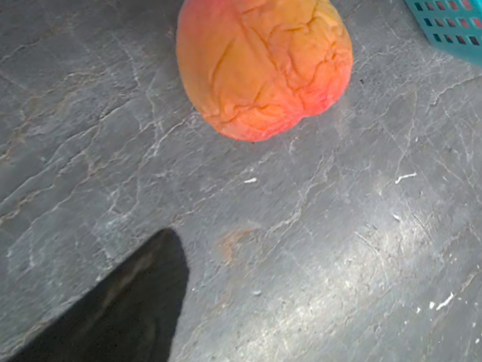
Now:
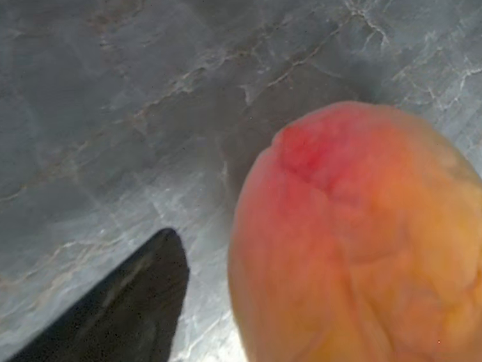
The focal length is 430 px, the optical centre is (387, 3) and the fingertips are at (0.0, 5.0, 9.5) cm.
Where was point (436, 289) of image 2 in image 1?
[288, 20]
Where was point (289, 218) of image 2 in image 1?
out of view
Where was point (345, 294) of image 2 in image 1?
[239, 25]
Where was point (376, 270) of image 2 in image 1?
[254, 12]
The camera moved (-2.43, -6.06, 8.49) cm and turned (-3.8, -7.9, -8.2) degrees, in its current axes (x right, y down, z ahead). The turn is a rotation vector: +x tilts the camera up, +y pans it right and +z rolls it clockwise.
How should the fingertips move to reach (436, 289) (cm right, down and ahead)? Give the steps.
Match in image 1: (288, 20)
Lens distortion: small
With the camera's turn undone = (288, 20) rotated by (3.8, 7.9, 8.2) degrees = (349, -18)
Shift in y = -18 - 289 = -307 px
Pixels from centre = -18 - 3 = -21 px
Depth = (focal length * move down - pixels from centre * move ahead) / shift = (430 * (-6.06) - (-21) * 8.49) / (-307) = (-2605.8 - (-178.29)) / (-307) = -2427.51 / (-307) = 7.9 cm
Right of the camera ~ 0.9 cm
Down from the camera ~ 4.9 cm
From the fingertips = (right, down, depth) - fingertips = (0.9, 4.9, 7.9) - (0.0, 5.0, 9.5) = (0.9, -0.1, -1.6) cm
Between the fingers? yes
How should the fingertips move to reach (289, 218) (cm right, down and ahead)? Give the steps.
Match in image 1: out of view, so can't triangulate
Depth by eye ~ 8.4 cm
Right of the camera ~ -1.9 cm
Down from the camera ~ 4.0 cm
From the fingertips = (right, down, depth) - fingertips = (-1.9, 4.0, 8.4) - (0.0, 5.0, 9.5) = (-1.9, -1.0, -1.1) cm
Between the fingers? maybe
